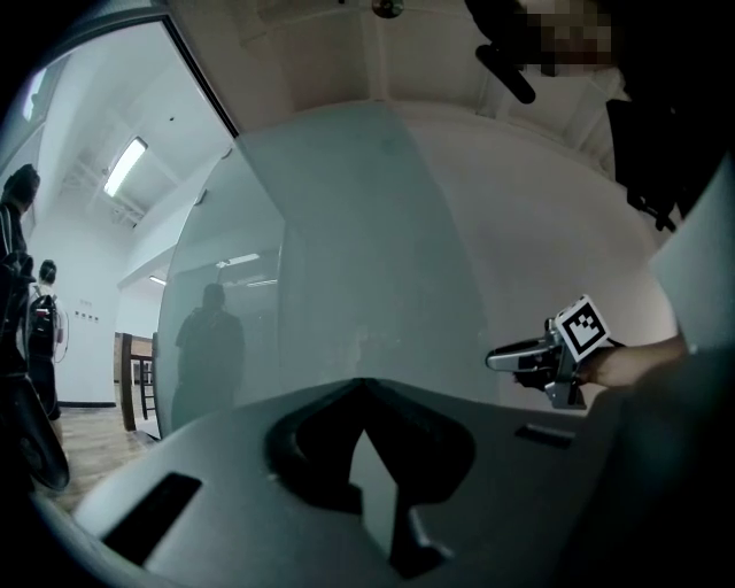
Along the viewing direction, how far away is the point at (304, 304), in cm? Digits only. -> 36.2
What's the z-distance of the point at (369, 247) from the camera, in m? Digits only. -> 0.398
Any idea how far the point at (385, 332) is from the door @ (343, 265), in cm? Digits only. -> 17.2
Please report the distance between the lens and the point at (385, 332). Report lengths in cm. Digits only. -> 35.3
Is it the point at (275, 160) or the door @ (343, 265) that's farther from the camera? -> point at (275, 160)
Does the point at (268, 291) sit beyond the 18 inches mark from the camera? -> no
